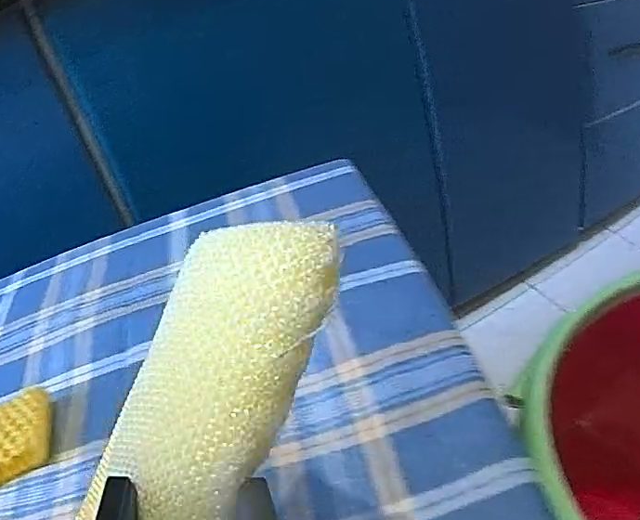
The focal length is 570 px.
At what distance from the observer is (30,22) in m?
0.535

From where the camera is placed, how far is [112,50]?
0.590 metres

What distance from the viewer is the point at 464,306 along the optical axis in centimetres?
107.5

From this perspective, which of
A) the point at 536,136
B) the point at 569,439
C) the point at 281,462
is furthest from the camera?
the point at 536,136

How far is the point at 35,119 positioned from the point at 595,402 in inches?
23.94

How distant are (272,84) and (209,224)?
33.1 cm

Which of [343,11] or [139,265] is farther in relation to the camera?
[343,11]

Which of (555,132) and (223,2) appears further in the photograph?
(555,132)

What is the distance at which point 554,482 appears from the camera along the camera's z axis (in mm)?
213

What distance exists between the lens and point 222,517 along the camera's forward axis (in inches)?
4.27

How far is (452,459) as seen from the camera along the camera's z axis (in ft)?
0.742

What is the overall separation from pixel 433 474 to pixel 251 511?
14.2 cm

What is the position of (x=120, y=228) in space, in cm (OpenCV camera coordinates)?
(-24.7, -4.3, 68.2)

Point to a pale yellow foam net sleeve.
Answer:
(237, 383)

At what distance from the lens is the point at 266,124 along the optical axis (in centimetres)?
72.1

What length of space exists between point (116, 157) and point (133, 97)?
0.075 meters

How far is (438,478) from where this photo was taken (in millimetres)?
219

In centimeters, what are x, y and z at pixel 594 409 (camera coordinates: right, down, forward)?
(18.8, 8.9, 34.1)
